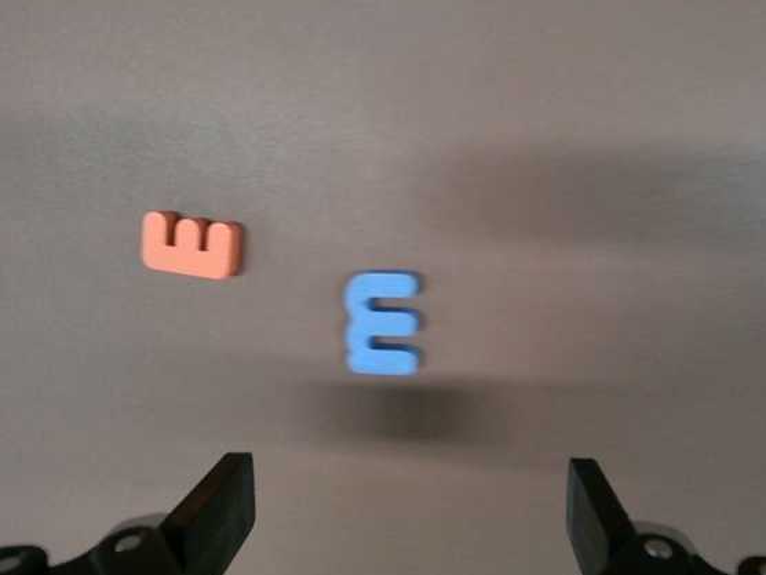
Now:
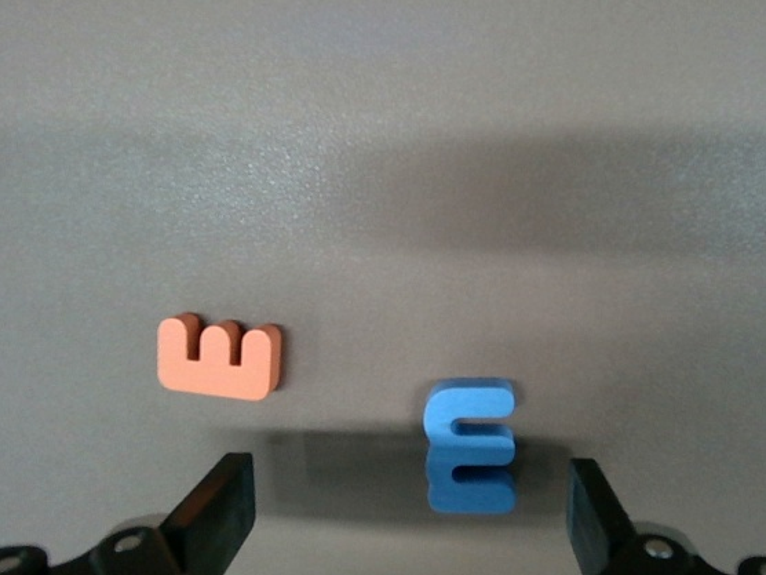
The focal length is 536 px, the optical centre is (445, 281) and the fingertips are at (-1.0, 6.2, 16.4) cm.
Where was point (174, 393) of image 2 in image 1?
[154, 271]
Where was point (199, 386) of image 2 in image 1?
[173, 266]
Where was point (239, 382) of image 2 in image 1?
[205, 264]
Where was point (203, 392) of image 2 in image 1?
[177, 271]
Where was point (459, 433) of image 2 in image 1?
[372, 310]
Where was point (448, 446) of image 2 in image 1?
[363, 319]
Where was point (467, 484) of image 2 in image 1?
[377, 350]
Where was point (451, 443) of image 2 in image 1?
[365, 317]
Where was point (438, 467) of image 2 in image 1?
[355, 336]
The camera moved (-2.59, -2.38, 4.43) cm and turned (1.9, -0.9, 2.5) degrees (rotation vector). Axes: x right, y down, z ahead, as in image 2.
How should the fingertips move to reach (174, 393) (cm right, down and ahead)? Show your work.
In image 1: (154, 271)
Lens distortion: small
With the camera's turn undone = (154, 271) rotated by (-1.9, 0.9, -2.5) degrees = (165, 301)
Disparity in y = 301 − 393 = -92 px
Pixels from centre = 301 − 281 = 20 px
Depth = (focal length × move down − pixels from centre × move ahead) ÷ disparity = (536 × (-2.38) − 20 × 4.43) ÷ (-92) = (-1275.68 − 88.6) ÷ (-92) = -1364.28 ÷ (-92) = 14.8 cm
Right of the camera = (x − centre x) × depth ÷ focal length = (174 − 445) × 14.8 ÷ 536 = -7.5 cm
Down from the camera = (y − centre y) × depth ÷ focal length = (393 − 281) × 14.8 ÷ 536 = 3.1 cm
Offset = (right, down, depth) − fingertips = (-7.5, 3.1, 14.8) − (-1.0, 6.2, 16.4) = (-6.5, -3.1, -1.6) cm
Between the fingers? no
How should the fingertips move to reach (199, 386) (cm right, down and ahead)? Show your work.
In image 1: (173, 266)
Lens distortion: small
With the camera's turn undone = (173, 266) rotated by (-1.9, 0.9, -2.5) degrees = (184, 295)
Disparity in y = 295 − 386 = -91 px
Pixels from centre = 295 − 281 = 14 px
Depth = (focal length × move down − pixels from centre × move ahead) ÷ disparity = (536 × (-2.38) − 14 × 4.43) ÷ (-91) = (-1275.68 − 62.02) ÷ (-91) = -1337.7 ÷ (-91) = 14.7 cm
Right of the camera = (x − centre x) × depth ÷ focal length = (199 − 445) × 14.7 ÷ 536 = -6.7 cm
Down from the camera = (y − centre y) × depth ÷ focal length = (386 − 281) × 14.7 ÷ 536 = 2.9 cm
Offset = (right, down, depth) − fingertips = (-6.7, 2.9, 14.7) − (-1.0, 6.2, 16.4) = (-5.7, -3.3, -1.7) cm
Between the fingers? no
